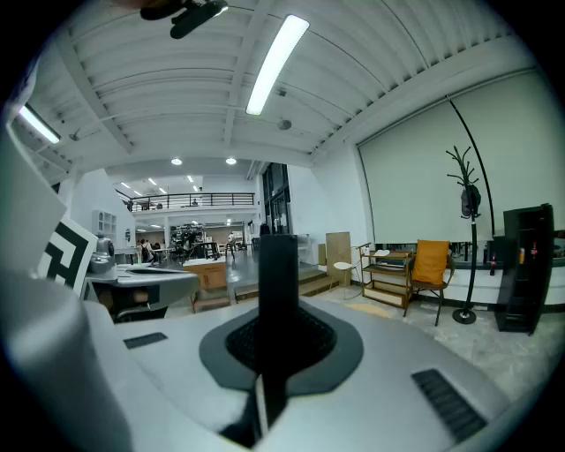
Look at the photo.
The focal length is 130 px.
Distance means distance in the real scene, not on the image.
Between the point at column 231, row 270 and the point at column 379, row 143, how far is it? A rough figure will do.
about 4.09 metres

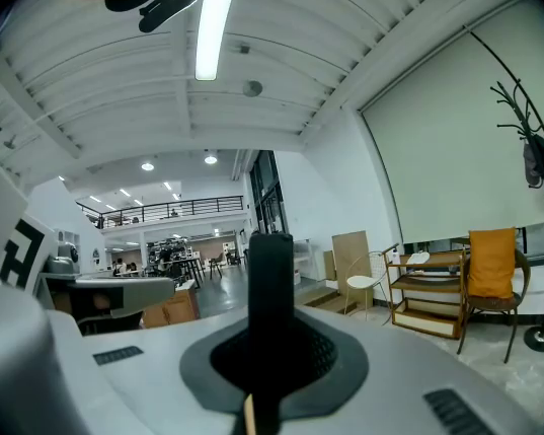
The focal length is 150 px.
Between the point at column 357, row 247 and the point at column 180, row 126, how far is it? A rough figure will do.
about 3.02 metres

